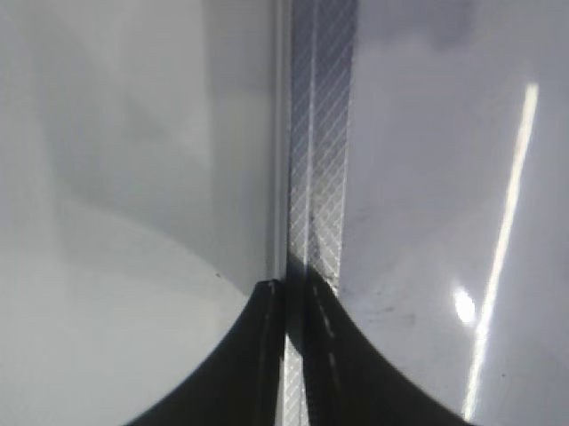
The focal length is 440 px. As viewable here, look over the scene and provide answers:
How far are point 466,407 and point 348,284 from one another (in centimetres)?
7.8

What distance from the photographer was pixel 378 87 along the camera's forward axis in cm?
11.6

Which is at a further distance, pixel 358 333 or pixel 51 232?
pixel 51 232

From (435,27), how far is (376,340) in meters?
0.097

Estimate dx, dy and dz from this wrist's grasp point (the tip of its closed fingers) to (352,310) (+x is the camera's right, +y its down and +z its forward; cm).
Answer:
(1.9, 0.0, 1.9)

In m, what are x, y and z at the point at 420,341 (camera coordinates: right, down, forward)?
(0.046, 0.049, 0.149)

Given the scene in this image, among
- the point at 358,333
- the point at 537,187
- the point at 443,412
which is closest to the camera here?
the point at 443,412

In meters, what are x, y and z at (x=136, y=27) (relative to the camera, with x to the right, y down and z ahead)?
(-0.035, -0.040, 0.104)

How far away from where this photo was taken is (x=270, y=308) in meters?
0.099

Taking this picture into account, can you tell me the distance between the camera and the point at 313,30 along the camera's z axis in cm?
10.8

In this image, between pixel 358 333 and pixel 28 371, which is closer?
pixel 358 333

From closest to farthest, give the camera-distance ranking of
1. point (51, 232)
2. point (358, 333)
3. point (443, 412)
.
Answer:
point (443, 412)
point (358, 333)
point (51, 232)

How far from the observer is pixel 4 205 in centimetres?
11.0

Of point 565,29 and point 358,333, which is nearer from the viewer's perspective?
point 358,333

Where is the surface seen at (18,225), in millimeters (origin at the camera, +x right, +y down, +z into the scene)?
(-67, 7, 112)

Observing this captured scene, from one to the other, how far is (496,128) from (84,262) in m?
0.122

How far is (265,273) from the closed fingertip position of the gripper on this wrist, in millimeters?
19

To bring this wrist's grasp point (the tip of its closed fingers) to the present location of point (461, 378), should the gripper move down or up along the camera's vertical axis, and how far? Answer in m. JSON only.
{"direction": "down", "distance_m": 0.030}

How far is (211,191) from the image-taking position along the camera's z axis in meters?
0.120

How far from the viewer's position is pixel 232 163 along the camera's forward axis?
11.7 cm

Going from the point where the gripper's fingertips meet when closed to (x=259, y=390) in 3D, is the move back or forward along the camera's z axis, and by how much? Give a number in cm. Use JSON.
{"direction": "back", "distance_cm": 4.9}

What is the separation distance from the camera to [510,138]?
0.428 feet

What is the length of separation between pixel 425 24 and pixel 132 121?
0.079 metres

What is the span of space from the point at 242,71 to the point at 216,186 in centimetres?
3.1

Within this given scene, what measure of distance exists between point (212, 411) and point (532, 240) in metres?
0.124

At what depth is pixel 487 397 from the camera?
0.546ft

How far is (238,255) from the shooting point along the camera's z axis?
5.02 inches
